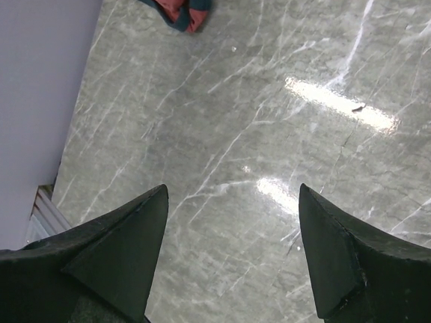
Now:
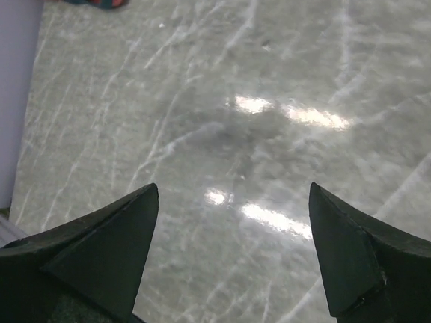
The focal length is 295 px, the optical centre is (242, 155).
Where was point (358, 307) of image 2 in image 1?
on the gripper
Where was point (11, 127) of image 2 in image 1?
[61, 110]
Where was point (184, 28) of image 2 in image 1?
[261, 61]
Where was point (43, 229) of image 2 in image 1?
[81, 221]
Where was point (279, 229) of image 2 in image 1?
hidden
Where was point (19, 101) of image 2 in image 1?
[71, 84]
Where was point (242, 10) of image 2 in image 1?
[336, 60]
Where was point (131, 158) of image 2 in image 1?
[179, 184]
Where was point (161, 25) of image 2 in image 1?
[234, 48]
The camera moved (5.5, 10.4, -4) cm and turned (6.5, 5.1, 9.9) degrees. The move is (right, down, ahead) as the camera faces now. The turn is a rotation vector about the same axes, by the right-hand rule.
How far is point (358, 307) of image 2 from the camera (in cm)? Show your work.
In image 1: it moves with the camera, so can't triangulate
Depth ≈ 8.5 cm
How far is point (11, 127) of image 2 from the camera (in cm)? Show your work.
In image 1: (61, 110)
Lens distortion: small
With the camera's turn undone = (61, 110) rotated by (-6.5, -5.1, -9.9) degrees = (21, 178)
Parallax in y = 178 − 127 = 51 px
Pixels from centre = 178 − 155 = 23 px
Depth = (focal length × move down − pixels from centre × move ahead) ÷ parallax = (295 × 10.4 − 23 × (-4)) ÷ 51 = (3068 − (-92)) ÷ 51 = 3160 ÷ 51 = 62.0 cm
